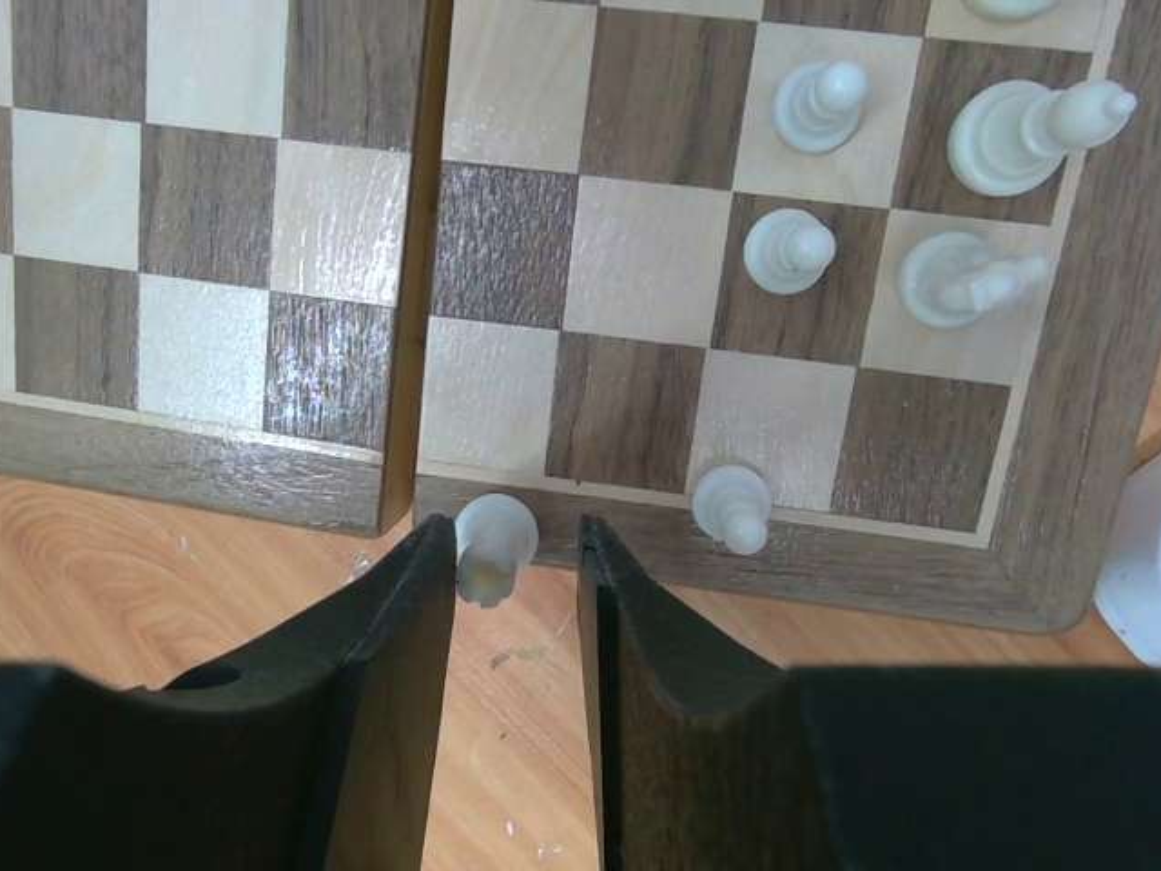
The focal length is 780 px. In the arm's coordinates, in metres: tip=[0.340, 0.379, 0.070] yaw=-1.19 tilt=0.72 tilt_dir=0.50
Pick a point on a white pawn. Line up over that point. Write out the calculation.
White pawn: at (494, 543)
Spot straight below the gripper: (526, 512)
Gap right in the image ≈ -0.006 m
Gap up in the image ≈ -0.004 m
Image right, in the arm's axes = (cos(yaw), sin(yaw)) = (cos(-1.19), sin(-1.19)) = (0.372, -0.928)
Image up, in the arm's axes = (-sin(yaw), cos(yaw)) = (0.928, 0.372)
Move = gap right × image right + gap up × image up = -0.006 × (0.372, -0.928) + (-0.004) × (0.928, 0.372) = (-0.006, 0.004) m
Goal = tip + move = (0.340, 0.379) + (-0.006, 0.004) = (0.334, 0.383) m
Distance to move = √((-0.006)² + 0.004²) = 0.007 m
Lined up before the move (within 0.02 m)? 0.007 < 0.02, so yes
